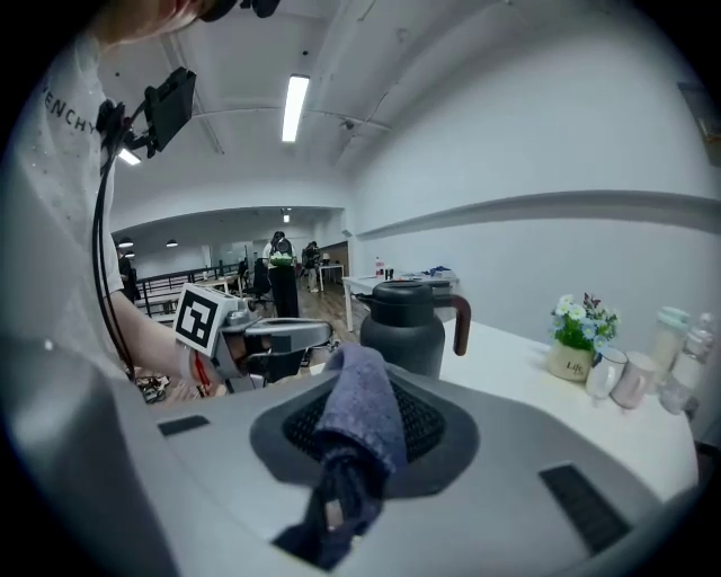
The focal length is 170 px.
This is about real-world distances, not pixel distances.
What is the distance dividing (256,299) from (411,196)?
4172 millimetres

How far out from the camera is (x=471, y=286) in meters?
1.629

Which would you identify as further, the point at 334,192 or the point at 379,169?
the point at 334,192

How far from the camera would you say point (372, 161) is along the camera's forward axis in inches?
108.80

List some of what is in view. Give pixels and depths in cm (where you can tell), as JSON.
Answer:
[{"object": "kettle", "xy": [400, 321], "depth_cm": 21.8}, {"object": "cloth", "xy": [361, 424]}]

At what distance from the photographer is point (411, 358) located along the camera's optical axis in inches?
8.25

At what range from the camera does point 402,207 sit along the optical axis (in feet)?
7.573

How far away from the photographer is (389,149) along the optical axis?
2278 millimetres

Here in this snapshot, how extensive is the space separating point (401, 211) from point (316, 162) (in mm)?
2632

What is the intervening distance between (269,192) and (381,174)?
93.09 inches

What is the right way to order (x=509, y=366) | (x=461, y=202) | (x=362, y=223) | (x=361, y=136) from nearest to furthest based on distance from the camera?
(x=509, y=366), (x=461, y=202), (x=361, y=136), (x=362, y=223)

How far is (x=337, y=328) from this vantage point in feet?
8.054

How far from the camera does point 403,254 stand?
101.31 inches

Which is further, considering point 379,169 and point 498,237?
point 379,169

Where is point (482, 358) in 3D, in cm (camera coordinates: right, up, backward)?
(32.7, -20.0, -39.5)

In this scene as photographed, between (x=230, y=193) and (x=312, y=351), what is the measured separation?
3578mm

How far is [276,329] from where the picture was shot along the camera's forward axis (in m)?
0.177

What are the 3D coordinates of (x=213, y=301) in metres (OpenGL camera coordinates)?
(-0.172, -0.017, -0.156)
